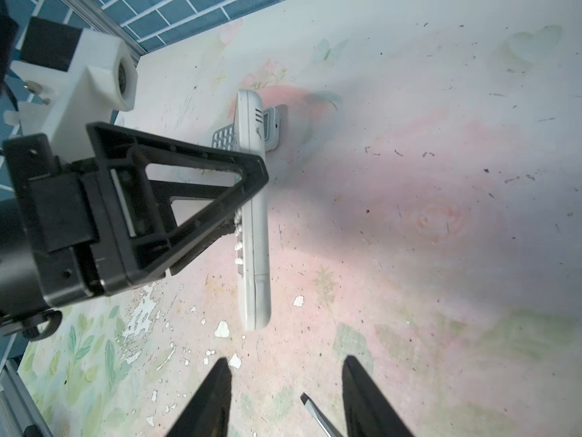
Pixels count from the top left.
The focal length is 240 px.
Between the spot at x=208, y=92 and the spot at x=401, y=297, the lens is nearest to the spot at x=401, y=297.
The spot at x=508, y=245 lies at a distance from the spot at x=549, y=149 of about 0.08 m.
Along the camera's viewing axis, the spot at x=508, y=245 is 0.19 m out.
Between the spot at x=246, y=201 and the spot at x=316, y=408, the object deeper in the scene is the spot at x=316, y=408.
